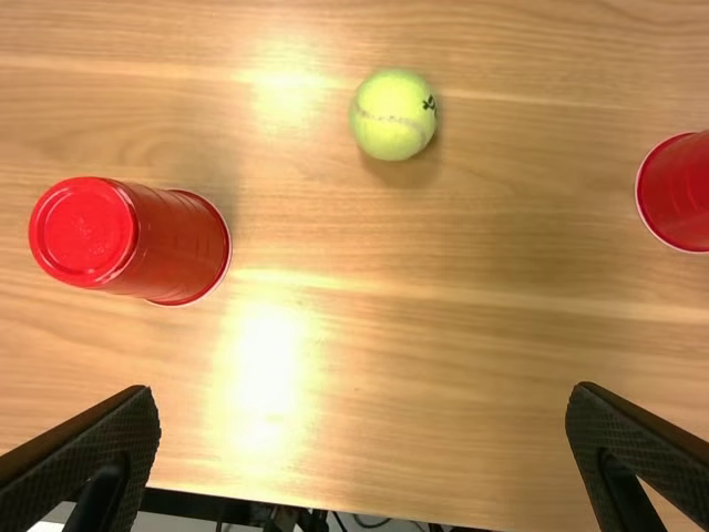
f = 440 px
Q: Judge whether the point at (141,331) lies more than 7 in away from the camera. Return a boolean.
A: true
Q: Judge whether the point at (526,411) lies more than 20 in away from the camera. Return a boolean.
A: false
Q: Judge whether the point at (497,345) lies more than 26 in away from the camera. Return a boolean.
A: false
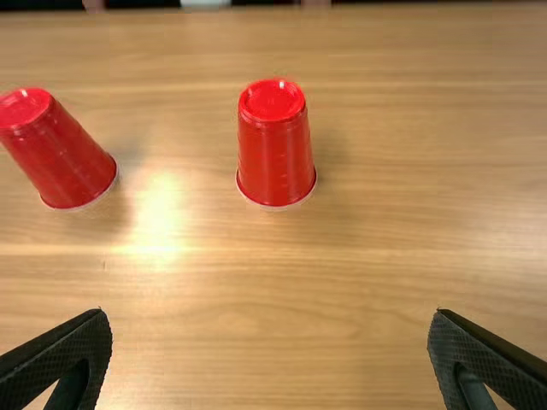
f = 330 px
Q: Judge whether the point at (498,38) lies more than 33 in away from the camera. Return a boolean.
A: false
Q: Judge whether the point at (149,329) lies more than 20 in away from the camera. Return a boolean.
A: false
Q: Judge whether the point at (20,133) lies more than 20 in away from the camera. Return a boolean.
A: false
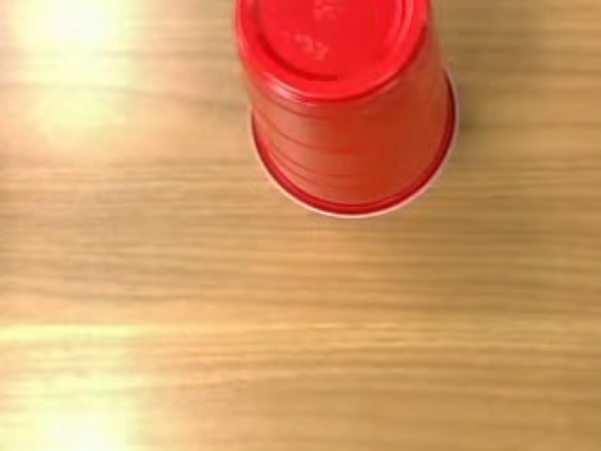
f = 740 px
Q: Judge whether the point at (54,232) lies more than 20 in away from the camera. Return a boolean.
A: false
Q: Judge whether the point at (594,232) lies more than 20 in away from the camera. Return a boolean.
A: false
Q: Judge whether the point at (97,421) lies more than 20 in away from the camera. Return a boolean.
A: false
